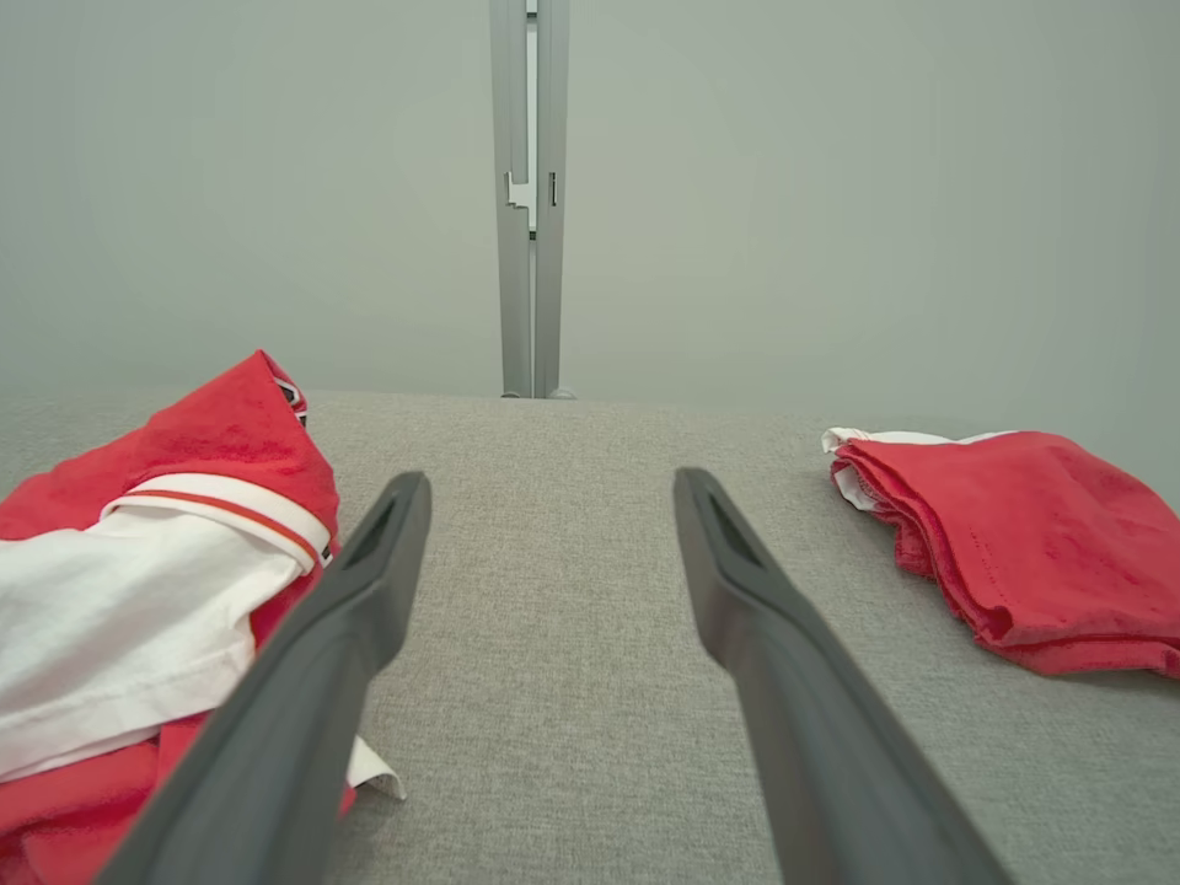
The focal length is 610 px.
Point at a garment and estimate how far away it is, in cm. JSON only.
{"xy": [204, 493], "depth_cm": 22.5}
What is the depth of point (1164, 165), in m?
0.574
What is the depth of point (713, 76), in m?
0.602
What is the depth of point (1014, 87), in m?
0.567
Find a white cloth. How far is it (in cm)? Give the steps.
Location: (68, 641)
Edge pixels: (58, 531), (123, 745)
Apparent size = √((123 − 58)² + (745 − 531)²) = 224 px
Actual size ≈ 7.7 cm
Depth = focal length × actual size ÷ apparent size = 610 × 7.7 ÷ 224 = 21.0 cm
